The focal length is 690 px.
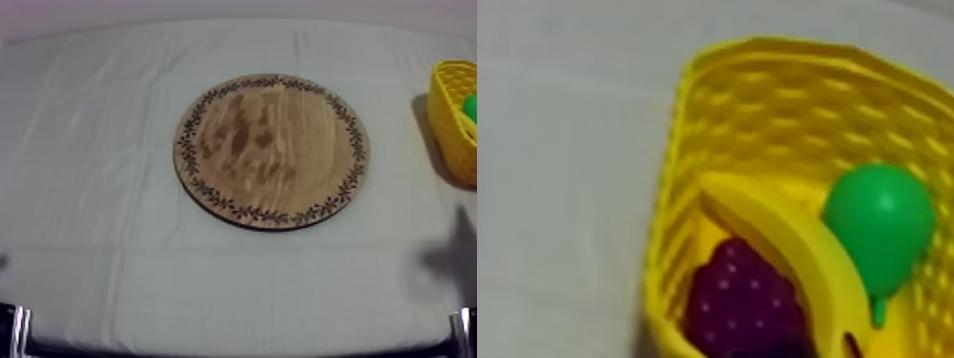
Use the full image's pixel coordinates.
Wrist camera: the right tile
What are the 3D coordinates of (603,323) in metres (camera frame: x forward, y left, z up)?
(0.352, 0.059, -0.076)

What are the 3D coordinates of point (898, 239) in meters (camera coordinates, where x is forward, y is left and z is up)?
(0.366, -0.101, -0.033)

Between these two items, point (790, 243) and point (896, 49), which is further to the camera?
point (896, 49)

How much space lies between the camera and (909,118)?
38.8 centimetres

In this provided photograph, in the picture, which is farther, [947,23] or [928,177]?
[947,23]

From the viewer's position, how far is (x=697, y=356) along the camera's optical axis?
23.3 cm

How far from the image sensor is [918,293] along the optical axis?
38.1 cm

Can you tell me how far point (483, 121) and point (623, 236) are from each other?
12.8cm

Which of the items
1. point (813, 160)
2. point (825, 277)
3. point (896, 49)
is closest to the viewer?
point (825, 277)

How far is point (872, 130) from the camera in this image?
0.403m

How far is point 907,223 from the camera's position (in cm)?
36.5

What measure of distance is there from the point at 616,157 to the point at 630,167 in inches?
0.49

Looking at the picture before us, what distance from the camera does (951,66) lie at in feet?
1.868

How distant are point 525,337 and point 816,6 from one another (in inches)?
15.39

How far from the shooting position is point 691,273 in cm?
36.9

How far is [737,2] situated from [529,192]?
10.45 inches

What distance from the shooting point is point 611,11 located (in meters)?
0.530
